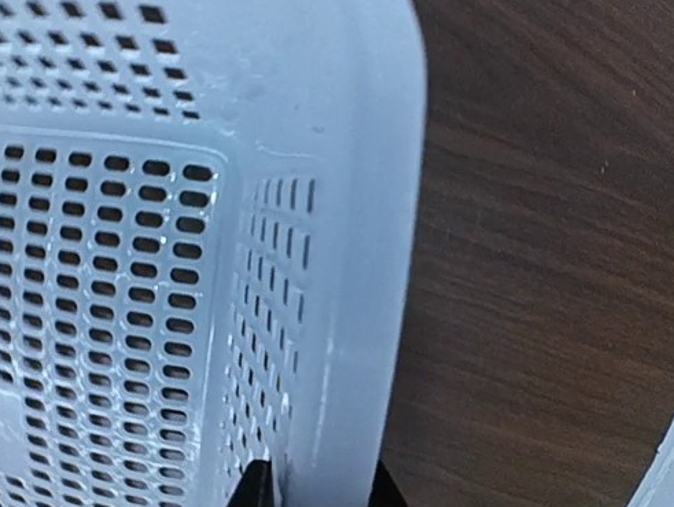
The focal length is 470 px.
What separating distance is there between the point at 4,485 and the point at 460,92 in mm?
263

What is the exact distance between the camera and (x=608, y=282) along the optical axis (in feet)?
0.626

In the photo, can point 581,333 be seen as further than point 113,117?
Yes

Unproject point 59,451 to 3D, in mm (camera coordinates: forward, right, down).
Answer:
(157, -113, 83)

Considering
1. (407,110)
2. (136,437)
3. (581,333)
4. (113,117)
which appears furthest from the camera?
(581,333)

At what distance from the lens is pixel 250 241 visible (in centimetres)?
13.2

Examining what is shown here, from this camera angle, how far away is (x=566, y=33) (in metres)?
0.175

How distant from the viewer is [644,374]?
200mm

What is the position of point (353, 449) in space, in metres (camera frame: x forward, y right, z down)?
(0.067, 0.003, 0.030)

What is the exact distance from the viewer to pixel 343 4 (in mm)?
61

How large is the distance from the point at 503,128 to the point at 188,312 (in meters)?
0.140

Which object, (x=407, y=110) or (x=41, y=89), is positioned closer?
(x=407, y=110)

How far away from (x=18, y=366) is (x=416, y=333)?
0.525 ft

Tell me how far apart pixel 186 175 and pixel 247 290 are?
4.9 cm

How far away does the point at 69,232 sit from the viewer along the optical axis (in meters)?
0.147

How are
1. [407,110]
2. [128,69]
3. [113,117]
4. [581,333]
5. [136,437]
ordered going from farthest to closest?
[581,333] > [136,437] > [113,117] > [128,69] > [407,110]

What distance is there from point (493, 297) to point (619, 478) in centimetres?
14.6

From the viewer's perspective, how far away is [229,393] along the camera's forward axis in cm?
14.6

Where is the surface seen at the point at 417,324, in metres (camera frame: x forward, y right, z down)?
(0.182, 0.032, 0.028)

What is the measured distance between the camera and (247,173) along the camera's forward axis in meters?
0.143

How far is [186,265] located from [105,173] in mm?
43

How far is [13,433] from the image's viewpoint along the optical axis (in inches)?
6.02

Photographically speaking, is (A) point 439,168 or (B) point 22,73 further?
(A) point 439,168
